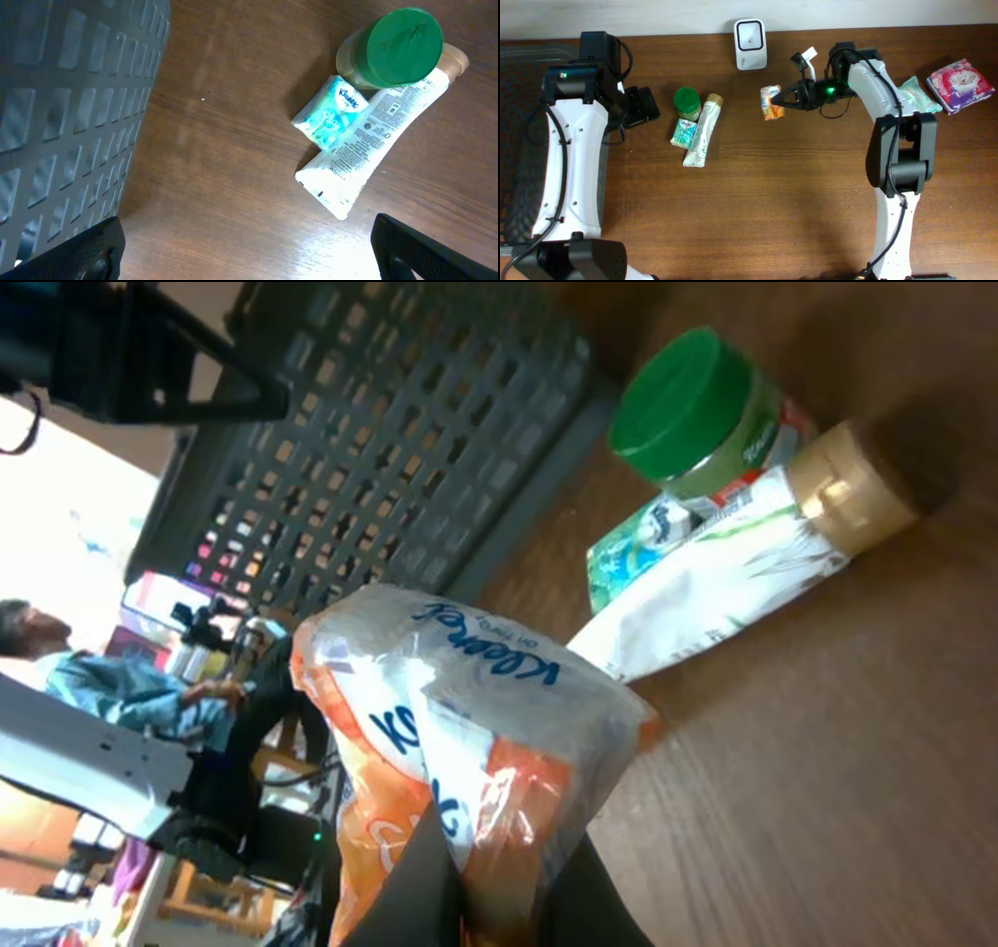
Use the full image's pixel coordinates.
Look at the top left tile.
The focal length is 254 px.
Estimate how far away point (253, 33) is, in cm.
29.6
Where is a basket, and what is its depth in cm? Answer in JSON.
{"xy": [70, 117], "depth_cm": 13.1}
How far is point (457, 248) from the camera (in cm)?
34.1
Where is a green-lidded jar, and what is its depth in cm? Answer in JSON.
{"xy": [396, 43], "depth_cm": 21.6}
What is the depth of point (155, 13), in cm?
20.6
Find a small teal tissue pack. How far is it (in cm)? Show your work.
Pixel: (335, 115)
Opposite edges: (308, 137), (353, 87)
Size in pixels = √((353 - 308)² + (137 - 87)²) = 67 px
True size ≈ 7.4 cm
Depth = focal length · true size / size in pixels = 254 · 7.4 / 67 = 28.1 cm
